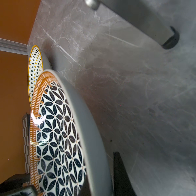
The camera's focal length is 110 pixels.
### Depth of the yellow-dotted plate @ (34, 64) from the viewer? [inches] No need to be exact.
16 in

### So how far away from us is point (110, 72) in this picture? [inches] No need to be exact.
6 in

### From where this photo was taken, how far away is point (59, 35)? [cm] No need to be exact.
29 cm

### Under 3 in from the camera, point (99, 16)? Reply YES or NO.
NO

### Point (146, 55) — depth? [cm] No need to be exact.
11 cm

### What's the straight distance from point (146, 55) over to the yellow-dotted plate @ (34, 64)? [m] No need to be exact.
0.40 m

